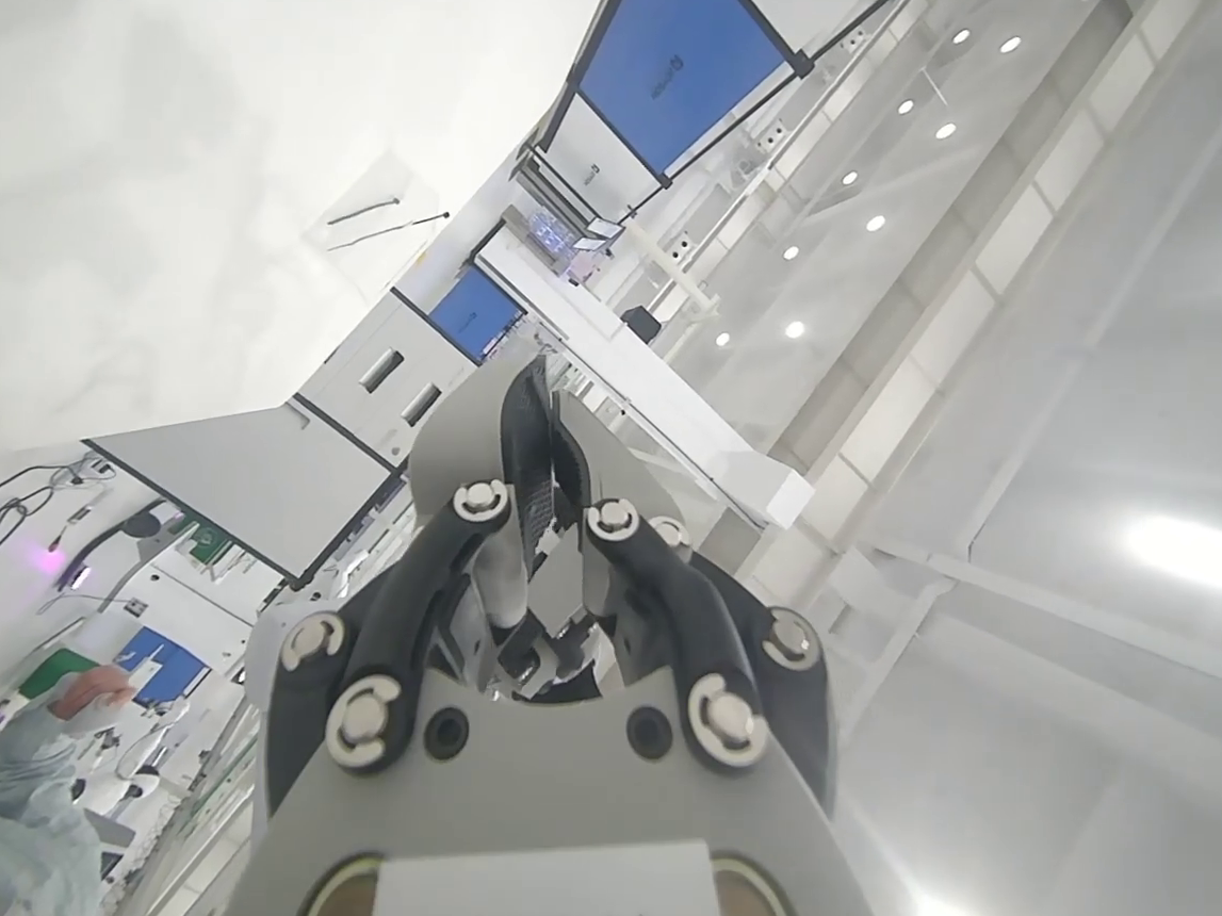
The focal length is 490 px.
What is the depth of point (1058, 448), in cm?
236.0
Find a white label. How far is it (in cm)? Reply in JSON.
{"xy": [638, 881], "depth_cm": 4.5}
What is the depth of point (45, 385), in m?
0.236
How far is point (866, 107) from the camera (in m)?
4.303
